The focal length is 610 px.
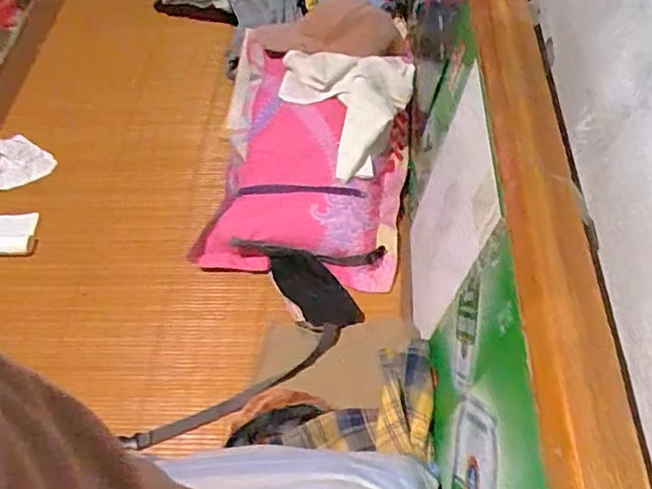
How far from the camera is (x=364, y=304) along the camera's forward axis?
0.992 metres

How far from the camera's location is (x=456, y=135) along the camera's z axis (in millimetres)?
860

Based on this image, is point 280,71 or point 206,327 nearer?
point 206,327

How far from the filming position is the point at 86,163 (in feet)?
4.060

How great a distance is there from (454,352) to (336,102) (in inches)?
20.90

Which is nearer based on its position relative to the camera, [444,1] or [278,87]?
[444,1]

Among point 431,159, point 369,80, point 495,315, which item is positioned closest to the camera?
point 495,315

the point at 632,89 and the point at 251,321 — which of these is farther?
the point at 251,321

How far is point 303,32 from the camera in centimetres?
111.2

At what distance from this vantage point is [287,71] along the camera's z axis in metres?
1.123

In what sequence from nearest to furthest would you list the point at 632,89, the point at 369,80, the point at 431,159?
the point at 632,89 → the point at 431,159 → the point at 369,80

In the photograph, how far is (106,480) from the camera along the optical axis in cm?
21.6

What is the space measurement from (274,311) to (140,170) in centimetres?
43.0

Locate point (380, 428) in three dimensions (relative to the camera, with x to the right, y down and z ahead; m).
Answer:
(0.069, 0.233, 0.769)

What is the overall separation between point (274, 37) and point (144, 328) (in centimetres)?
58.9

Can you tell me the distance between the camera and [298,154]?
41.98 inches

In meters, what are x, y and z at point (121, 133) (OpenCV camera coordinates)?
(-0.424, -0.231, 1.290)

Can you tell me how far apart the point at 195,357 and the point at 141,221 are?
1.011 ft

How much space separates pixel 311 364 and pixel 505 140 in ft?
1.438

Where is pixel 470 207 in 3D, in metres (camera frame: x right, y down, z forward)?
(0.200, -0.051, 0.841)

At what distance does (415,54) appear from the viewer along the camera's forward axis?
1158mm

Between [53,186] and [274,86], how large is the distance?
1.510ft

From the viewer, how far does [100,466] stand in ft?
0.709
